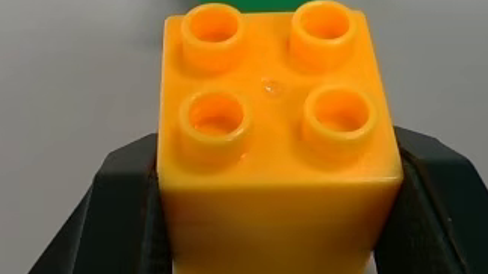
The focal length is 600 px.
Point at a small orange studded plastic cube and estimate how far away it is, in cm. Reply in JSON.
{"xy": [278, 168], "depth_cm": 7.7}
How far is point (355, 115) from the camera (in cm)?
8.0
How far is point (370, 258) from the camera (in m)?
0.091
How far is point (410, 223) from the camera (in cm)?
7.5
